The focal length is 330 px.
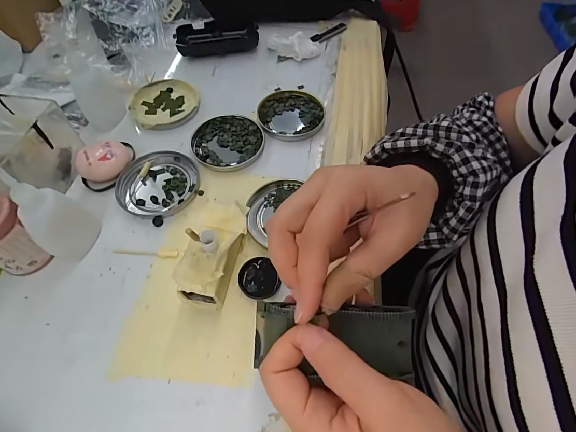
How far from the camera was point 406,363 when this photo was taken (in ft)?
0.665

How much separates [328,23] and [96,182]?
15.83 inches

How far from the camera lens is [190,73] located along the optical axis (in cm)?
45.3

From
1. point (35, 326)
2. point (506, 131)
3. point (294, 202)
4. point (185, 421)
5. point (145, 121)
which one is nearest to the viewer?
point (294, 202)

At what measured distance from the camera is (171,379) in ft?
0.824

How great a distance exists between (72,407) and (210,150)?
0.817ft

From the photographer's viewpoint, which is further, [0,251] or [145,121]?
[145,121]

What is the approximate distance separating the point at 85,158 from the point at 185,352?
0.214m

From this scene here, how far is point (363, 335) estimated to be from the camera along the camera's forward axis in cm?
19.9

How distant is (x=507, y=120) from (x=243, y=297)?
304 mm

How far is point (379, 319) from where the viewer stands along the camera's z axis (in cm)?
19.8

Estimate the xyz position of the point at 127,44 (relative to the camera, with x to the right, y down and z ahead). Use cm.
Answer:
(-21.8, -23.4, 44.5)

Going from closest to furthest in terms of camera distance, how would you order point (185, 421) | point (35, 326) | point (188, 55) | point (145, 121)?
point (185, 421) < point (35, 326) < point (145, 121) < point (188, 55)

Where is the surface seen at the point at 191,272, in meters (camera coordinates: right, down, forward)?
(-0.073, 0.042, 0.254)

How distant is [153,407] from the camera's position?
0.243m

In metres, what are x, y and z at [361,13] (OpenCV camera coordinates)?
(0.117, -0.322, 0.508)

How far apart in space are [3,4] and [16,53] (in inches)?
2.34

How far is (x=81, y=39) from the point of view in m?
0.456

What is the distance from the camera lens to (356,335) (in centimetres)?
19.9

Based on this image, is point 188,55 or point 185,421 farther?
point 188,55

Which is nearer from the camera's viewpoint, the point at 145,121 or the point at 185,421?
the point at 185,421

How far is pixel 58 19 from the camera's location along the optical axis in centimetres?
46.7

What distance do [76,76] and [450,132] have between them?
366 mm
